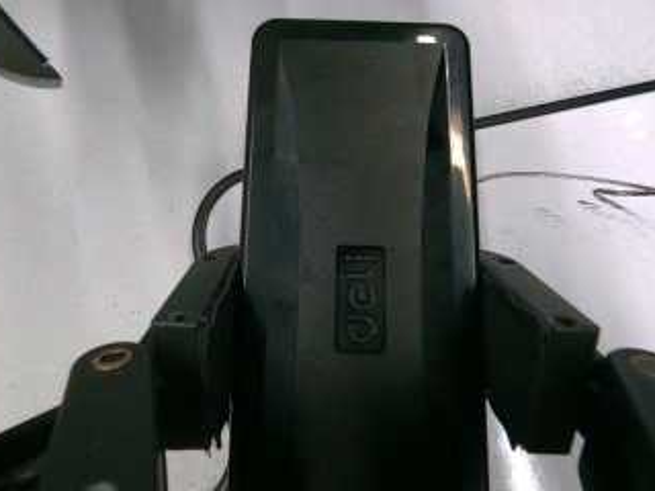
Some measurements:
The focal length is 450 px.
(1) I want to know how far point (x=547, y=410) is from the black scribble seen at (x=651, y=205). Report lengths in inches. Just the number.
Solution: 3.8
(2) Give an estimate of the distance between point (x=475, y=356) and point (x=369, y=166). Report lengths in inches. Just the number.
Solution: 1.5
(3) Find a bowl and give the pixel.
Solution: Not in frame.
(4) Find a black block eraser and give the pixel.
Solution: (x=355, y=154)
